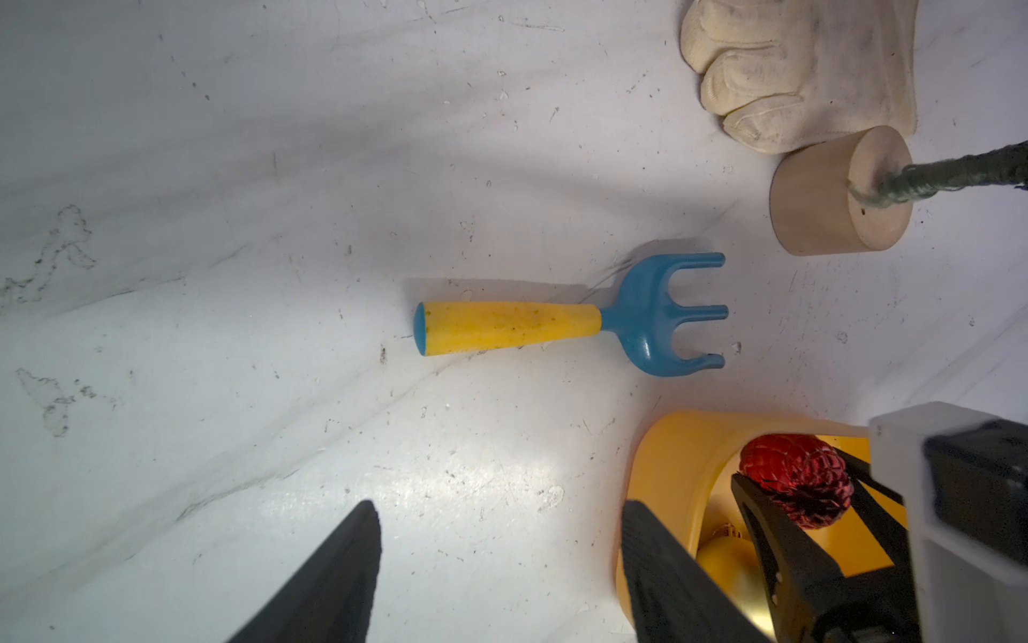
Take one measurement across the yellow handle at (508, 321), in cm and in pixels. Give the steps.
True size ≈ 2.2 cm
Edge pixels: (508, 302), (508, 346)
Apparent size = 346 − 302 = 44 px
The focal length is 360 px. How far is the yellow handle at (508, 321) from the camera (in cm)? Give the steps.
Depth = focal length × true size / apparent size = 360 × 2.2 / 44 = 18.0 cm
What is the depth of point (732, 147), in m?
0.256
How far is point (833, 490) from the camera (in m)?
0.218
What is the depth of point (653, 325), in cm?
21.9
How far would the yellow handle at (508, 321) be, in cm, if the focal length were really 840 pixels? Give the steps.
Depth = focal length × true size / apparent size = 840 × 2.2 / 44 = 42.0 cm
